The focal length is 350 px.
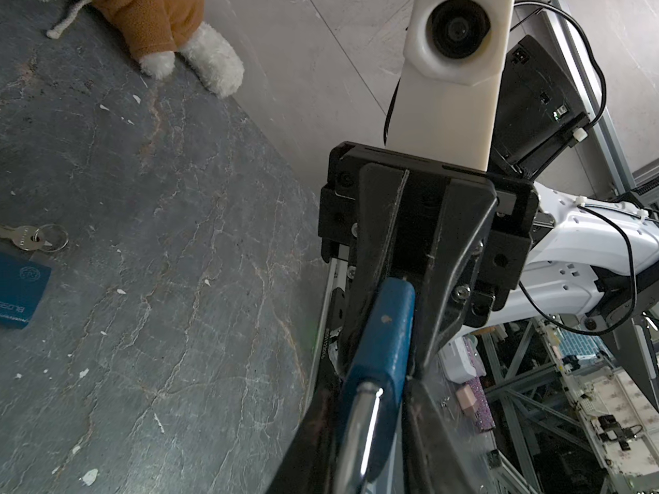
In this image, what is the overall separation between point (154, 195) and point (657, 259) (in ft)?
1.653

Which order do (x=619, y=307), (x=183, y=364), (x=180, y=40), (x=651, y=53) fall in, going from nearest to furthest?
1. (x=183, y=364)
2. (x=619, y=307)
3. (x=180, y=40)
4. (x=651, y=53)

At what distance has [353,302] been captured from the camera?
0.111 meters

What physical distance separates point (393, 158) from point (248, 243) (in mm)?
309

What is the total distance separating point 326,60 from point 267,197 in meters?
0.246

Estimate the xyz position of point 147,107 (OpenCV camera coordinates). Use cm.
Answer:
(-19.9, -14.7, 39.9)

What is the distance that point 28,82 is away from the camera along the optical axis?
305mm

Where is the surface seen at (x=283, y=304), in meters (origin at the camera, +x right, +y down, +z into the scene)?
(-0.052, 0.061, 0.438)

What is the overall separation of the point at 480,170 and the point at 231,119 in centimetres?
45.6

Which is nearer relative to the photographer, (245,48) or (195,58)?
(195,58)

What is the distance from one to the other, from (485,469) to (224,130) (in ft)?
2.400

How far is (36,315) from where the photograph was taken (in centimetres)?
24.6

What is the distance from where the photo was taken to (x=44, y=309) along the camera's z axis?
25.1cm

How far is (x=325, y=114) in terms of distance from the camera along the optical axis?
61.2 centimetres

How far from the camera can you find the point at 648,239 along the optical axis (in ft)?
1.010

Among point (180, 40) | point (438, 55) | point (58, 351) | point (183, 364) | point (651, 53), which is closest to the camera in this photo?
point (438, 55)

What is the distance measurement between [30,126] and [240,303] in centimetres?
21.8

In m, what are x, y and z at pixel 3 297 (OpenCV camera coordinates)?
(-0.182, 0.024, 0.225)

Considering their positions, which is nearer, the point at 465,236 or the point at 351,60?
the point at 465,236

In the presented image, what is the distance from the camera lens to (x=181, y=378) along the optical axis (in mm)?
301

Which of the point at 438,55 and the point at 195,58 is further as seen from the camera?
the point at 195,58

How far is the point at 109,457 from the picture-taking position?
244 millimetres

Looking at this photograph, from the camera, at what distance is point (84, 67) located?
1.167 feet
